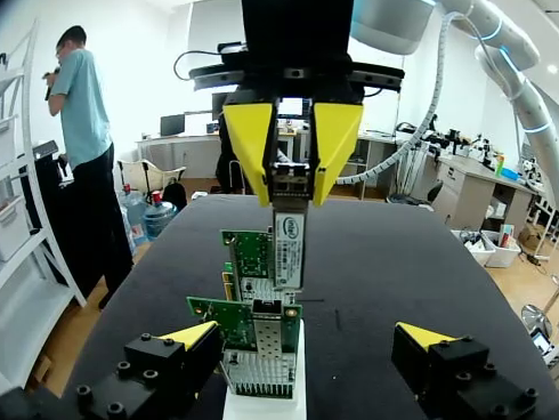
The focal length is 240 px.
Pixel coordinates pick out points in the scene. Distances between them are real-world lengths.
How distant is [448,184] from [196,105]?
291.5 cm

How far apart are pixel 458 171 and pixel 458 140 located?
35.4 centimetres

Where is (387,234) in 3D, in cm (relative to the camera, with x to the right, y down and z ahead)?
(23.2, 5.0, 48.0)

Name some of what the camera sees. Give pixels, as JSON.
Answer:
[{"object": "cards", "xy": [254, 324]}]

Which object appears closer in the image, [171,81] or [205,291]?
[205,291]

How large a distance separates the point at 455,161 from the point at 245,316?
2.253 meters

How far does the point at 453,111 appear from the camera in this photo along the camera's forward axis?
2265 mm

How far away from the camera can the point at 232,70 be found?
15.6 centimetres

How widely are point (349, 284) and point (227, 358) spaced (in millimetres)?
252

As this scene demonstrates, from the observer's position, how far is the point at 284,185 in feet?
0.368

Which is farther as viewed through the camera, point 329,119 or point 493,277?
point 493,277

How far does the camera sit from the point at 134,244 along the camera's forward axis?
1602mm

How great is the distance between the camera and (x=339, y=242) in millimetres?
452

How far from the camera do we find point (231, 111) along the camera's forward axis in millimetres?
134

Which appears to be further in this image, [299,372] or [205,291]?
[205,291]

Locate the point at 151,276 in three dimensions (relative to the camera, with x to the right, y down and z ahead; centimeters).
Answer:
(-21.9, 10.4, 35.1)

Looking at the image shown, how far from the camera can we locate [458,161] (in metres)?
1.683

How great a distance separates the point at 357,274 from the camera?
36.5 cm
